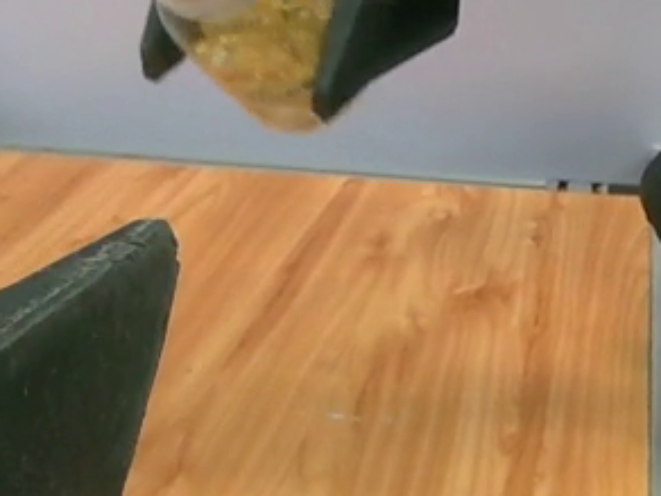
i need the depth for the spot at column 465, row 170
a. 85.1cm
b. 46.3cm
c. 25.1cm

a

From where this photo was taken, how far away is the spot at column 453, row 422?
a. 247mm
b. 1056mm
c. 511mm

c

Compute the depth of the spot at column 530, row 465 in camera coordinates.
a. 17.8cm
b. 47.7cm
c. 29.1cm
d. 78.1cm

b

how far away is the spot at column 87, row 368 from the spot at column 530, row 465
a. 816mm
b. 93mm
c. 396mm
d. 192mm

c

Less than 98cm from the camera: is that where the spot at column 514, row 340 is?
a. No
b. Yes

b

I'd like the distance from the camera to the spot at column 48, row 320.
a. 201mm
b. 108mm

b

